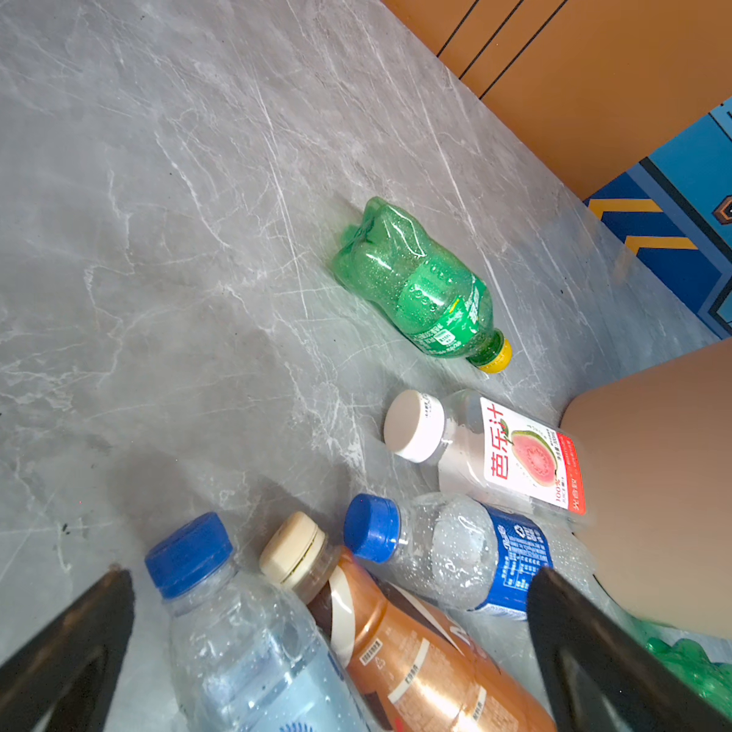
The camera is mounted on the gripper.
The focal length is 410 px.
Going from the brown cream-capped bottle at x=400, y=659 to the crushed green bottle at x=420, y=291, what are the camera-frame left/right, up/down and forward/back distances? A rough figure will do.

Right 1 in, up 7 in and forward 3 in.

right or left: where does the brown cream-capped bottle at x=400, y=659 have to go to get to the blue label?

Right.

Does the white-capped guava juice bottle at x=515, y=456 need to move down or up in the image so that it reaches the brown cream-capped bottle at x=400, y=659?

Down.

